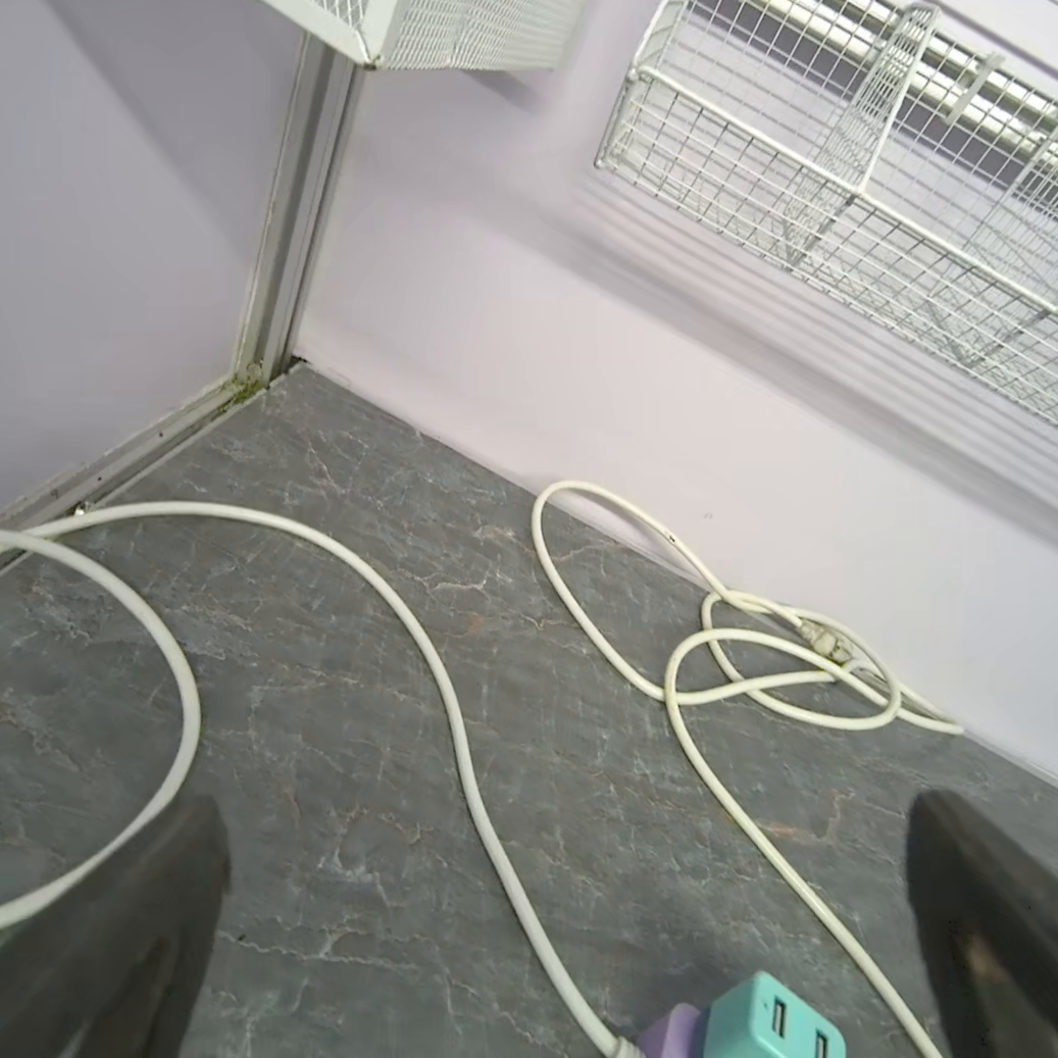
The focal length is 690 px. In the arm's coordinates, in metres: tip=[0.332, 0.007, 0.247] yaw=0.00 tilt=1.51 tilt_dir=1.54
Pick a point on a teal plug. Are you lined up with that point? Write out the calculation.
Teal plug: at (779, 1022)
Spot straight below the gripper: below the picture
Gap right in the picture ≈ 0.171 m
Gap up in the picture ≈ 0.063 m
Picture right, in the arm's axes = (cos(yaw), sin(yaw)) = (cos(0.00), sin(0.00)) = (1.000, 0.000)
Picture up, in the arm's axes = (-sin(yaw), cos(yaw)) = (0.000, 1.000)
Move = gap right × picture right + gap up × picture up = 0.171 × (1.000, 0.000) + 0.063 × (0.000, 1.000) = (0.171, 0.063) m
Goal = tip + move = (0.332, 0.007) + (0.171, 0.063) = (0.503, 0.070) m
Length of the move = √(0.171² + 0.063²) = 0.182 m
Lined up (within 0.02 m)? 0.182 ≥ 0.02, so no
